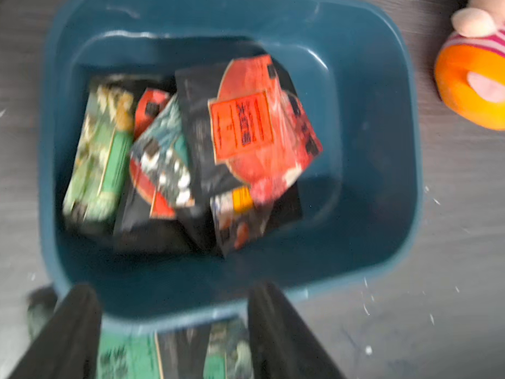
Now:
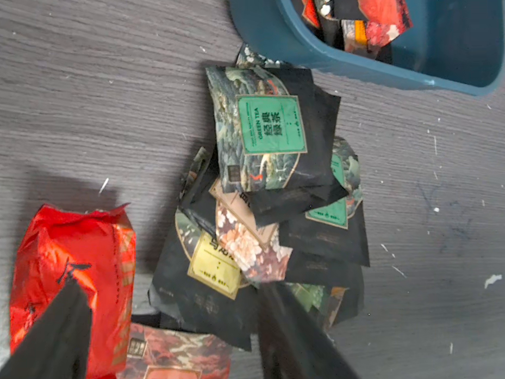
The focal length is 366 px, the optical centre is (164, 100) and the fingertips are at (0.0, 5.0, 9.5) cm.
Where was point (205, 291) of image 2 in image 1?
out of view
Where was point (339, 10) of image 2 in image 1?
[203, 189]
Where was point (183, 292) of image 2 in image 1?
out of view
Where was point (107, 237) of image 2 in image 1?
out of view
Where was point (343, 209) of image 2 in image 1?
out of view
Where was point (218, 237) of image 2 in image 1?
out of view
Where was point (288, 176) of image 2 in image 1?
out of view
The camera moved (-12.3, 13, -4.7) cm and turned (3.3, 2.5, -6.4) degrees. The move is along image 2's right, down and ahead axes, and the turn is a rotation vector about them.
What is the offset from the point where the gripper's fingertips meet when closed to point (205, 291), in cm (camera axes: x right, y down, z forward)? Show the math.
Same point in image 1: out of view, so can't triangulate
Depth ~ 21.3 cm
Right of the camera ~ 2.4 cm
Down from the camera ~ 10.4 cm
From the fingertips = (right, down, depth) - fingertips = (2.4, 10.4, 21.3) - (0.0, 5.0, 9.5) = (2.4, 5.4, 11.8) cm
Between the fingers? no
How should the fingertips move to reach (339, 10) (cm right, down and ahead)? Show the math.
Same point in image 1: (203, 189)
Lens distortion: small
With the camera's turn undone = (203, 189) rotated by (-3.3, -2.5, 6.4) degrees = (176, 214)
Shift in y = 214 - 10 = 204 px
Pixels from centre = 214 - 100 = 114 px
Depth = (focal length * move down - pixels from centre * move ahead) / shift = (366 * 13 - 114 * (-4.7)) / 204 = (4758 - (-535.8)) / 204 = 5293.8 / 204 = 25.9 cm
Right of the camera ~ 12.4 cm
Down from the camera ~ -6.0 cm
From the fingertips = (right, down, depth) - fingertips = (12.4, -6.0, 25.9) - (0.0, 5.0, 9.5) = (12.4, -11.0, 16.4) cm
Between the fingers? no
